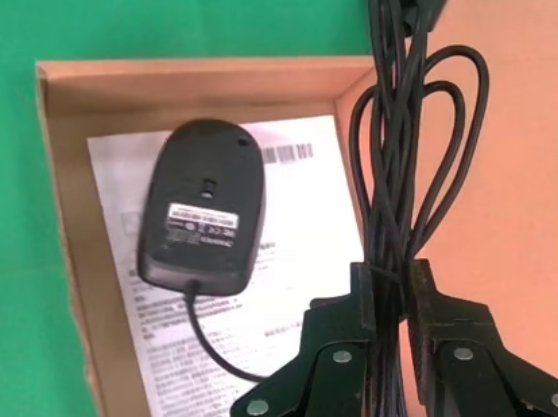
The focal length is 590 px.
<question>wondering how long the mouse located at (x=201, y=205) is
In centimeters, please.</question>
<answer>9.6</answer>
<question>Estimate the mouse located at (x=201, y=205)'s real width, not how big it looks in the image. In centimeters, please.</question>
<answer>6.0</answer>
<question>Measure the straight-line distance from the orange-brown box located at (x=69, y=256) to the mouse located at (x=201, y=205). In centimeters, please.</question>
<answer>6.9</answer>
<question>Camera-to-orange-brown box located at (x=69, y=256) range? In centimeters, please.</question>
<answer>28.9</answer>
